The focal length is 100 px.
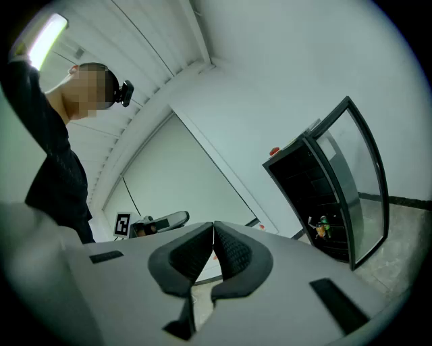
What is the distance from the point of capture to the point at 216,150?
118.6 centimetres

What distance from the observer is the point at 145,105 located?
1.32m

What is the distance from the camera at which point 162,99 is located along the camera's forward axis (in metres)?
1.32

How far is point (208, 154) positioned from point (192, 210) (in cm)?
81.3

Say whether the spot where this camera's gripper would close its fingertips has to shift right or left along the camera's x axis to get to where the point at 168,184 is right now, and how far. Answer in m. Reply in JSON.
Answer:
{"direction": "left", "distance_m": 0.728}

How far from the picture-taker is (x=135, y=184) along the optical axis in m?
1.64

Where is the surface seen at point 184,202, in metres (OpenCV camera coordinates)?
(-0.461, 0.429, 1.400)

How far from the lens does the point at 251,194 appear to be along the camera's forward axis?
108.3cm

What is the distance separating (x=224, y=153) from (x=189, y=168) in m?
0.54

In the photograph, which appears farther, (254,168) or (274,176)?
(254,168)

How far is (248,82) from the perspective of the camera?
109.0cm

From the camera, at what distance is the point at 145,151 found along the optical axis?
159.7 cm

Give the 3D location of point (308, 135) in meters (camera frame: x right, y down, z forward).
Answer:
(0.379, -0.157, 0.327)

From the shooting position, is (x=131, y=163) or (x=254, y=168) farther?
(x=131, y=163)

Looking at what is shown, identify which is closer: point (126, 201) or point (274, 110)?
point (274, 110)

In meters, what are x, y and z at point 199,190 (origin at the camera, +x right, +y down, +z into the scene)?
(-0.232, 0.248, 1.350)

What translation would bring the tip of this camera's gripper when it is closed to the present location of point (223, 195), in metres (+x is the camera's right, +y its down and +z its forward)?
(0.096, 0.240, 1.167)

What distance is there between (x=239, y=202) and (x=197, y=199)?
1.830ft

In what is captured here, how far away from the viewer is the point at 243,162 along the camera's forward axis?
1110 millimetres

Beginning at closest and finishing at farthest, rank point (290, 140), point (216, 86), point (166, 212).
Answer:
point (290, 140), point (216, 86), point (166, 212)

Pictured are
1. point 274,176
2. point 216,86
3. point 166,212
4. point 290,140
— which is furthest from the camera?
point 166,212

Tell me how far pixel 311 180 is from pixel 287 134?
0.59 meters

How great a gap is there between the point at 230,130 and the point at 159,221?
3.804ft

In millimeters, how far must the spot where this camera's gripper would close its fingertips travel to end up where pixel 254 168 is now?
1068

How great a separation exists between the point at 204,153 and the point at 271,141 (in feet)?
2.77

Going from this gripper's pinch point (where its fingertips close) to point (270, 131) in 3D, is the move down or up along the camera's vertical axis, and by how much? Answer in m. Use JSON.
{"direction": "up", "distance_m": 0.519}

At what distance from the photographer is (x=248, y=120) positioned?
1102mm
